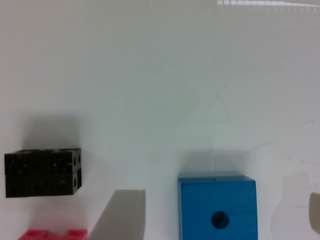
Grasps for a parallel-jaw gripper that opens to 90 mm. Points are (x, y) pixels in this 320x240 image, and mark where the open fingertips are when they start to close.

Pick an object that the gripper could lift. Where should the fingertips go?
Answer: [[48, 138], [49, 200]]

